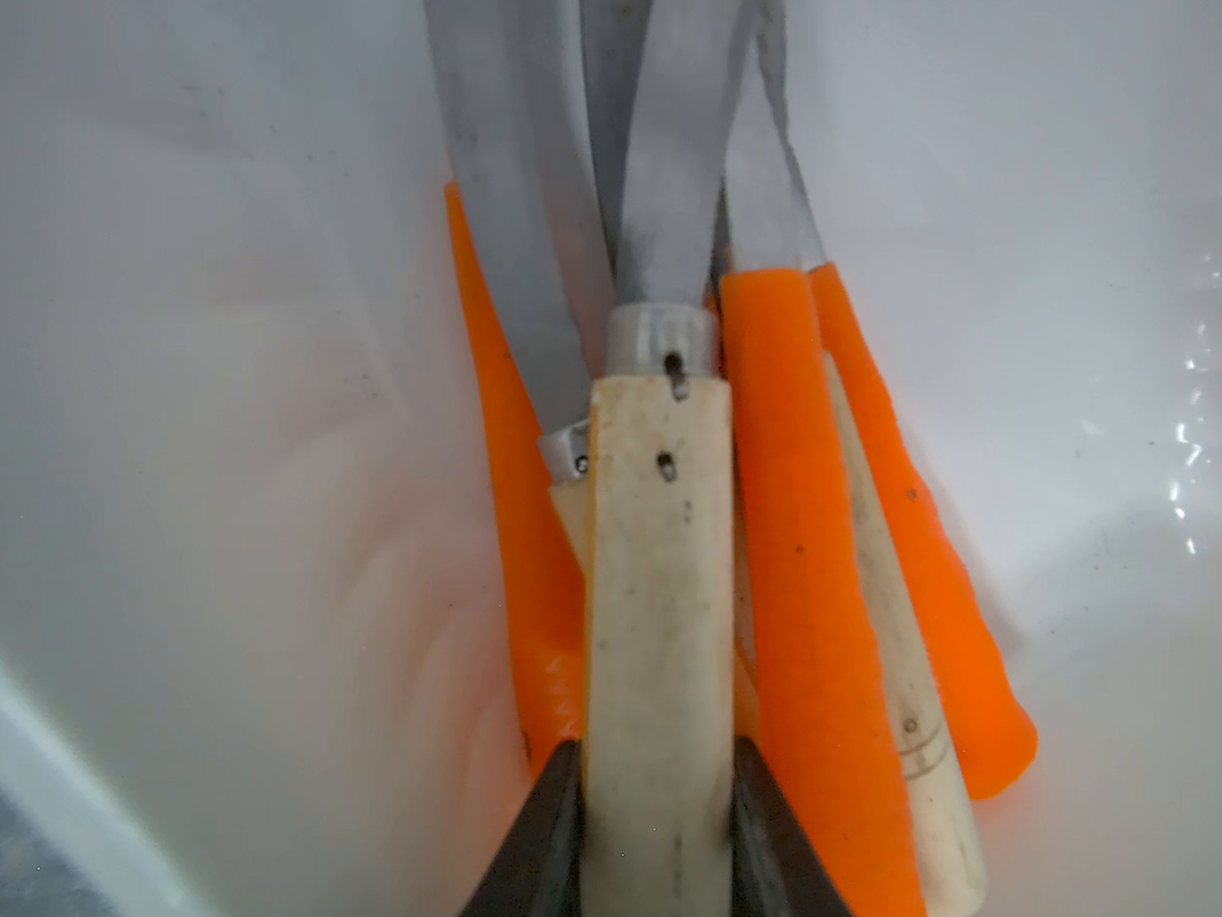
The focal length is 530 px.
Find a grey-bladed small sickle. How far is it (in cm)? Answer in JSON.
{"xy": [472, 110], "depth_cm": 8.2}
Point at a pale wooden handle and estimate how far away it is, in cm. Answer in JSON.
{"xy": [947, 842], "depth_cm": 11.6}
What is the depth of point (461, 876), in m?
0.090
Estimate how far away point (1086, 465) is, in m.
0.159
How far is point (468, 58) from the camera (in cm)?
8.1
